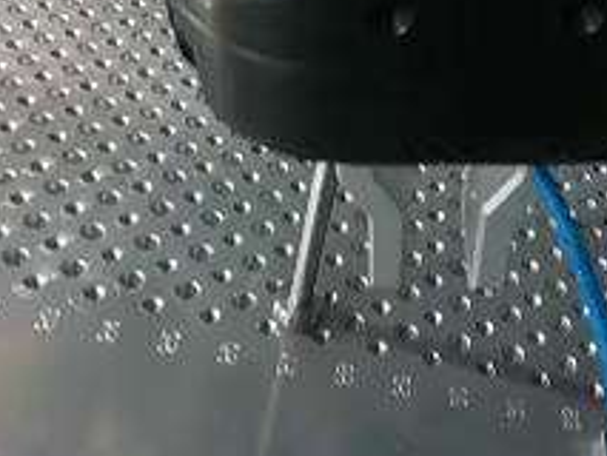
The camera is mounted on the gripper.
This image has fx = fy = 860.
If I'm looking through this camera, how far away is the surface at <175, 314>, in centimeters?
Roughly 30.3 centimeters from the viewpoint.
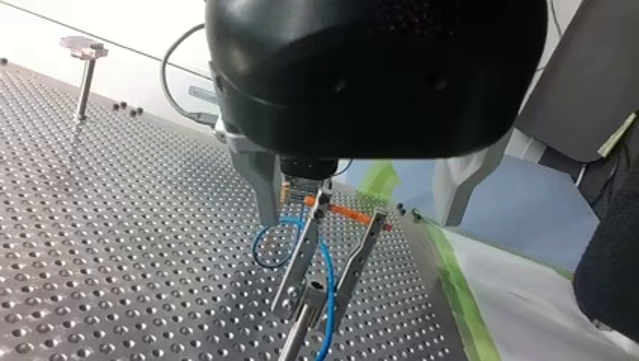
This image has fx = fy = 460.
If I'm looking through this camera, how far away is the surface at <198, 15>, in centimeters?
Roughly 121.2 centimeters from the viewpoint.
